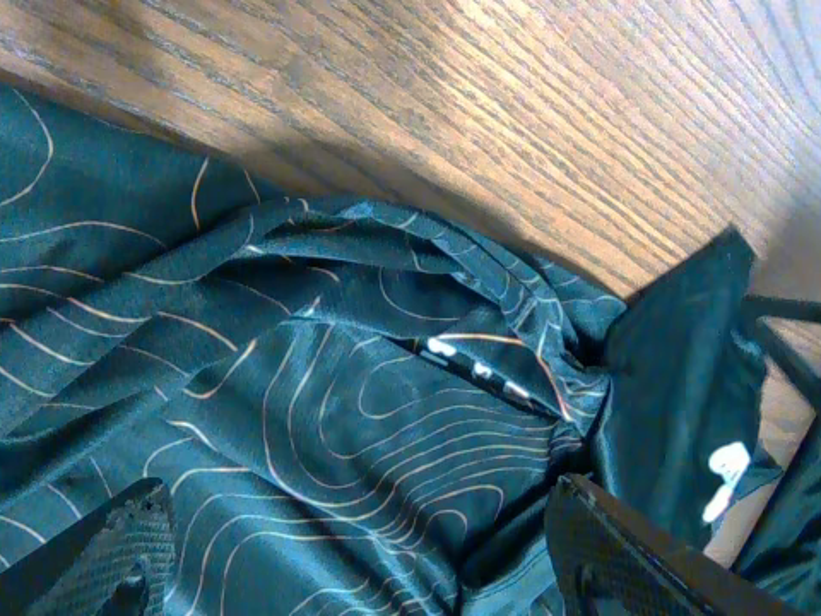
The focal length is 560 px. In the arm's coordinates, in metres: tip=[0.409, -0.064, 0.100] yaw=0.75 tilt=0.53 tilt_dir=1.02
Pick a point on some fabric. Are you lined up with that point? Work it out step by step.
Fabric: pixel (108, 319)
Where the gripper would land: (210, 331)
Error right in the picture ≈ -0.028 m
Error up in the picture ≈ 0.008 m
Picture right, in the arm's axes = (cos(yaw), sin(yaw)) = (cos(0.75), sin(0.75)) = (0.732, 0.682)
Picture up, in the arm's axes = (-sin(yaw), cos(yaw)) = (-0.682, 0.732)
Move = error right × picture right + error up × picture up = -0.028 × (0.732, 0.682) + 0.008 × (-0.682, 0.732) = (-0.026, -0.013) m
Goal = tip + move = (0.409, -0.064) + (-0.026, -0.013) = (0.383, -0.077) m
Length of the move = √((-0.026)² + (-0.013)²) = 0.029 m
Lined up (within 0.02 m)? 0.029 ≥ 0.02, so no
